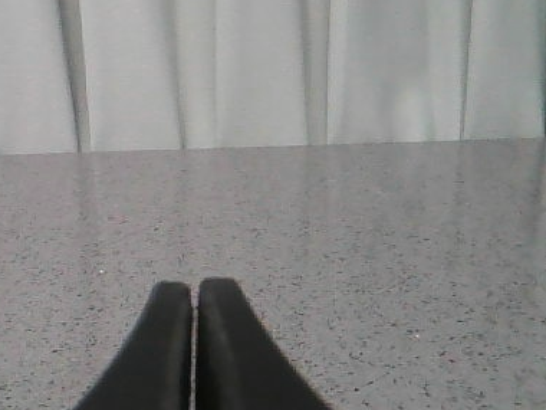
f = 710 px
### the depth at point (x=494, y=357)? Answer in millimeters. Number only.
398

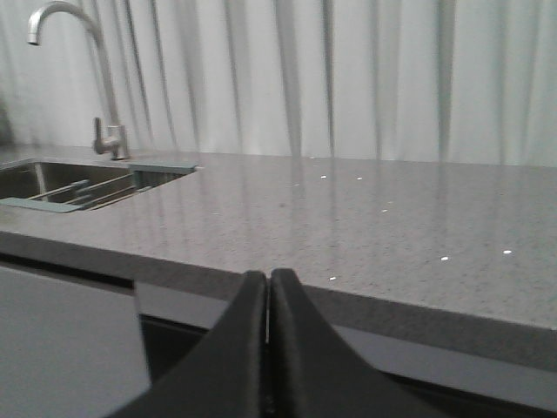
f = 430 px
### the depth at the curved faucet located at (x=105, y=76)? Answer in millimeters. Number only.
1191

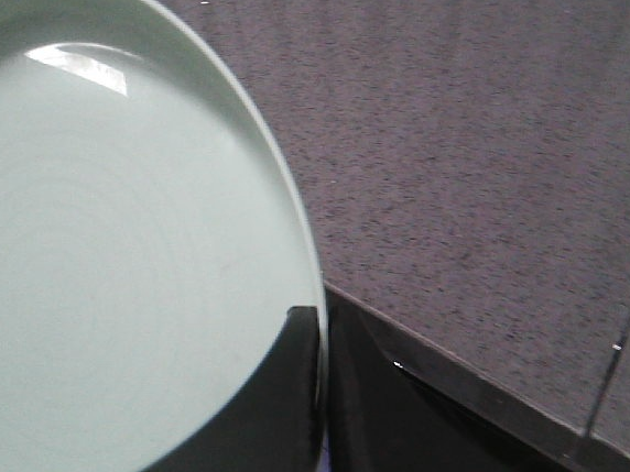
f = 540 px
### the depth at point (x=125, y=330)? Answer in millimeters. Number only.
155

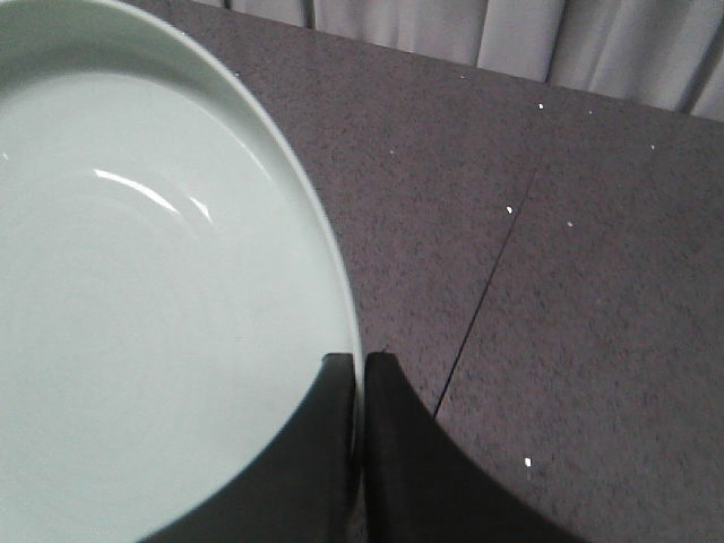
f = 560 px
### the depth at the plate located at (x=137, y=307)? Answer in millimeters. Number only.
156

